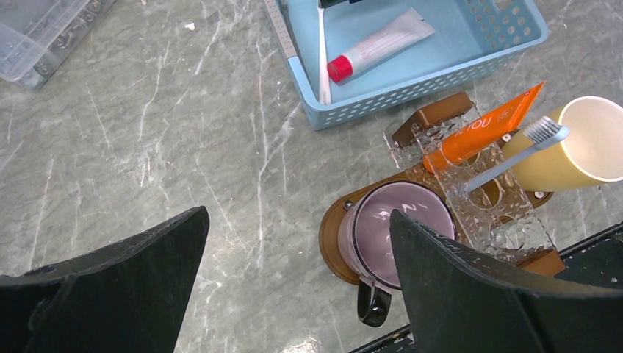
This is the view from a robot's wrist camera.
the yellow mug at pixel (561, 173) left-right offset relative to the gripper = Right 9.3 inches.
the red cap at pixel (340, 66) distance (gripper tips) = 11.0 inches.
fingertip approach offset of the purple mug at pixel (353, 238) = 1.7 inches.
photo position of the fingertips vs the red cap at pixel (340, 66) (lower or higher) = Lower.
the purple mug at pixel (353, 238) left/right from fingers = Right 1.6 inches.
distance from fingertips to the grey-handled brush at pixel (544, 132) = 6.3 inches.
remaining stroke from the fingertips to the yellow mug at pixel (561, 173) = 4.2 inches.
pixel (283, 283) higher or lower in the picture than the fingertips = Lower.
